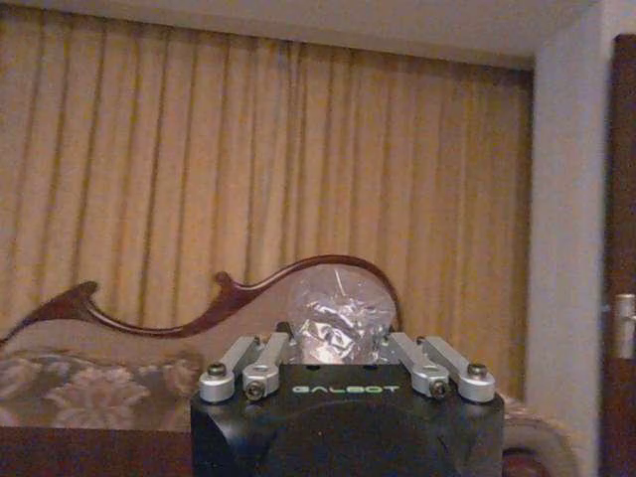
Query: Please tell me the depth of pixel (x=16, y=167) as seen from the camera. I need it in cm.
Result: approximately 209.1 centimeters
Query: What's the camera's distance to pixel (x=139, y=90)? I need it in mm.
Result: approximately 2186 millimeters
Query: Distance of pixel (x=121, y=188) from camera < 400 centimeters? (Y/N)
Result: Y
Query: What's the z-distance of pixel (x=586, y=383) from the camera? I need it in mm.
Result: approximately 1566 millimeters
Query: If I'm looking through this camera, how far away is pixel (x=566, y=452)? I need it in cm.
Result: approximately 89.3 centimeters
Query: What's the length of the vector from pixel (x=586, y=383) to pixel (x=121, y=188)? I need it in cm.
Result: approximately 241.9 centimeters
